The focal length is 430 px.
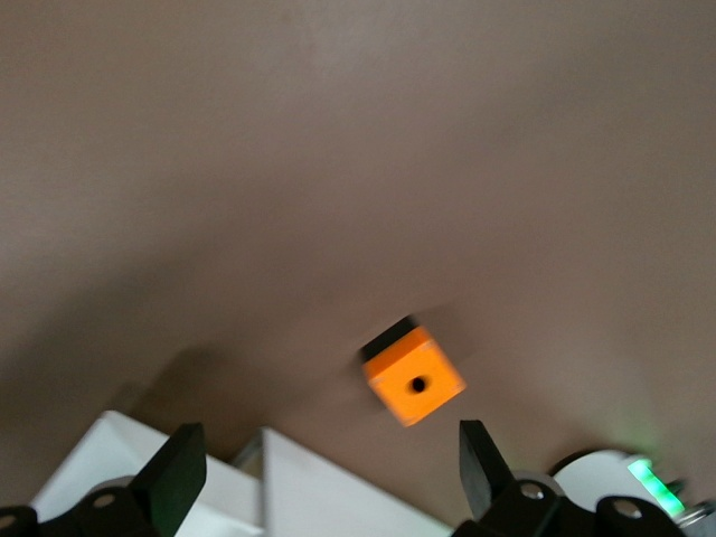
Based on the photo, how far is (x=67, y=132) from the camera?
364mm

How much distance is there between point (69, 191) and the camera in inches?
14.93

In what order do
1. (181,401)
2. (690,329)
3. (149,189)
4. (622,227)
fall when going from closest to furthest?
(149,189), (181,401), (622,227), (690,329)

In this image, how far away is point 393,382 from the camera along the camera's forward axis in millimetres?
438

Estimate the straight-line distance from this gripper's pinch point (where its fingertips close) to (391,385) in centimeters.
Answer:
28.4

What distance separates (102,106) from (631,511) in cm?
43.1

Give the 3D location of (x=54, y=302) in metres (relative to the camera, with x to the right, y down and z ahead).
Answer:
(-0.290, 0.031, 0.406)

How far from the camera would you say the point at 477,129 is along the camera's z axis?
431 mm

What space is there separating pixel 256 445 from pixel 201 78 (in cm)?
37.9

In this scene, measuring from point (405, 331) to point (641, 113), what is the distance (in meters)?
0.34

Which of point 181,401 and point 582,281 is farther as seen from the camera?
point 582,281

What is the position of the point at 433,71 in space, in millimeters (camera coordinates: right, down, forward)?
(68, -187, 405)

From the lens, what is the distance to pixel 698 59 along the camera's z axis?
1.480 feet

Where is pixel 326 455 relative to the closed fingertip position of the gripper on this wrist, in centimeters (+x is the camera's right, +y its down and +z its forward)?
(-3.1, 16.7, 36.3)

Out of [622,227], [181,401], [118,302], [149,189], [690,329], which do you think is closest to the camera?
[149,189]

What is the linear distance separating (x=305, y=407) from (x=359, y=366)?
7.9 centimetres

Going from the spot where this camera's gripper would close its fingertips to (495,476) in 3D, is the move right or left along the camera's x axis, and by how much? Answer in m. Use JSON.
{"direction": "right", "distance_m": 0.047}

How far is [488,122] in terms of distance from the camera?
431mm

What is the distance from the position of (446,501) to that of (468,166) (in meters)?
0.45

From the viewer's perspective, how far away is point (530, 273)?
0.50 meters

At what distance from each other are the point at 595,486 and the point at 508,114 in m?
0.50

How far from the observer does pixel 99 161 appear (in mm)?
376

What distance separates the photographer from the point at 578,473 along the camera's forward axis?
0.59m

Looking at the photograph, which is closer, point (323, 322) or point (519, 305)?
point (323, 322)

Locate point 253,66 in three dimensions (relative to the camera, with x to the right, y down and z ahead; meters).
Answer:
(-0.093, -0.178, 0.375)

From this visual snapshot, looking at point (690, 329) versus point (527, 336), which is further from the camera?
point (690, 329)

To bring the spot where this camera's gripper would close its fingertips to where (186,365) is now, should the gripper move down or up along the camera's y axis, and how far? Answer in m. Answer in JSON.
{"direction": "down", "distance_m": 0.040}
